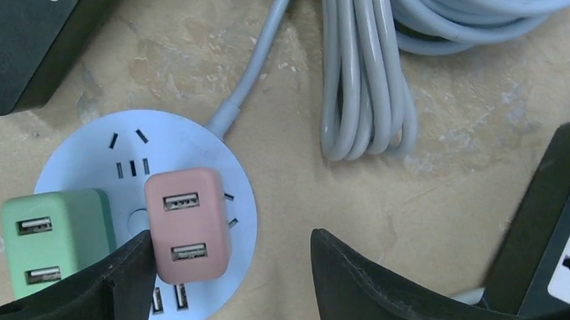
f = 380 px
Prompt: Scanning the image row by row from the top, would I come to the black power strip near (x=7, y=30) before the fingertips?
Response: yes

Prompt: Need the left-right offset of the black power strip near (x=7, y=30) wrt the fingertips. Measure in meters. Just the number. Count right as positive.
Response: -0.099

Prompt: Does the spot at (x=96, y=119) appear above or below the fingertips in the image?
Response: above

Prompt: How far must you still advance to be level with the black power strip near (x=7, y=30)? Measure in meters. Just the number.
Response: 0.078

